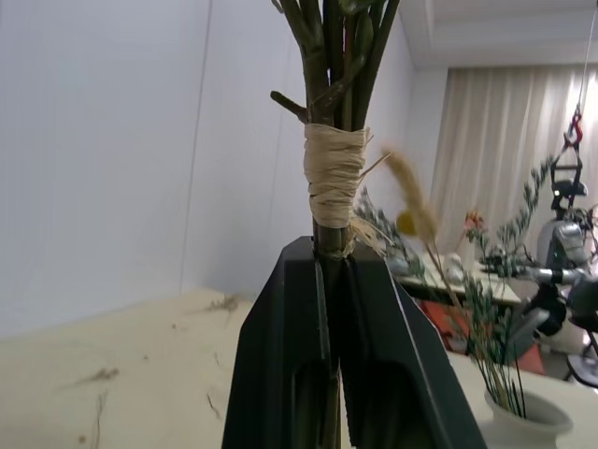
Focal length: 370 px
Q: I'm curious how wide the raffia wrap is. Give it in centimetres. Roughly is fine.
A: 1
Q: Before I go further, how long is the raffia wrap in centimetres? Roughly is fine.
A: 2
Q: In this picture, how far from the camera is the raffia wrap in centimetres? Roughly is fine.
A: 8
